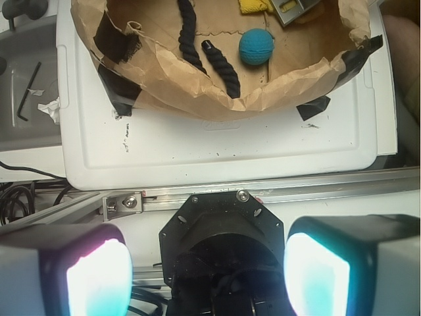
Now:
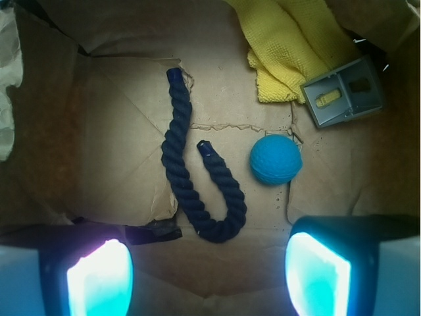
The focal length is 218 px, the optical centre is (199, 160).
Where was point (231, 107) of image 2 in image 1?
[223, 19]
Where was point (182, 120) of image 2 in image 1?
[190, 27]
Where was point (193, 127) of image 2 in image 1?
[197, 34]
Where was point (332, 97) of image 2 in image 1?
[291, 6]
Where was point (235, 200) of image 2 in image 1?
[231, 77]
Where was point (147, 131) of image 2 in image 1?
[164, 39]
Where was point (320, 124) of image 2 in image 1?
[284, 23]
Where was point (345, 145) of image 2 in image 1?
[304, 39]
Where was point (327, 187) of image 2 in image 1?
[293, 68]
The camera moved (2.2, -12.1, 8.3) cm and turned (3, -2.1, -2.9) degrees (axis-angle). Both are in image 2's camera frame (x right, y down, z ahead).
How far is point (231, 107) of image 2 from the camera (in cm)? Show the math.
Same point in image 1: (223, 19)
Lens distortion: too large to triangulate
Depth by eye ≈ 20.5 cm
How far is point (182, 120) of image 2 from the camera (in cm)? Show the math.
Same point in image 1: (190, 27)
Lens distortion: too large to triangulate
Depth by eye ≈ 19.7 cm
